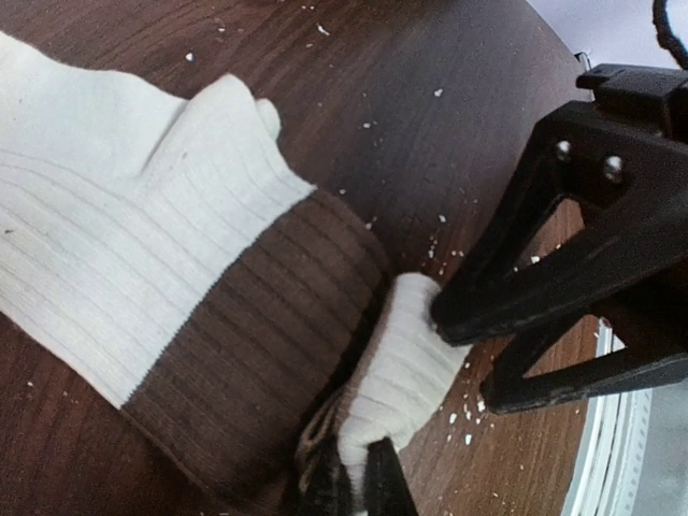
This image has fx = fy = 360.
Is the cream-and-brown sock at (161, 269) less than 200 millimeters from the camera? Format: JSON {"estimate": true}
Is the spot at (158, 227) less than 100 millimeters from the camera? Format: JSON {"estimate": true}
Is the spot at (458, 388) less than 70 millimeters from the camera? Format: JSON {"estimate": false}
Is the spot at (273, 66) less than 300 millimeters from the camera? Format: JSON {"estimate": true}
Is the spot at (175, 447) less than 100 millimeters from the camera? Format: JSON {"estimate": true}
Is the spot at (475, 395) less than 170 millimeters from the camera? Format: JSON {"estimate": true}
